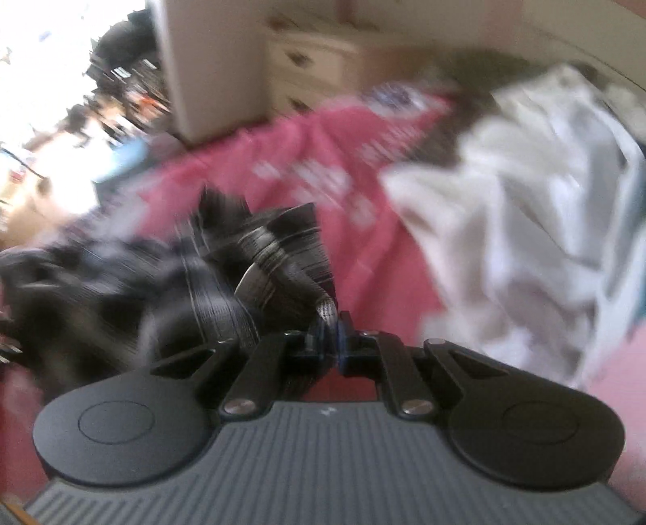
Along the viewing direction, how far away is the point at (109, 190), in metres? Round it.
Estimated at 0.86 m.
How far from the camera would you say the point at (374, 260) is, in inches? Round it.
11 in or so.
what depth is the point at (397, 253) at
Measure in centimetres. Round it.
Depth: 28 cm.
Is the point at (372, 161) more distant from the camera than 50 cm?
no
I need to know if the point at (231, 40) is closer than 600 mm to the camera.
no
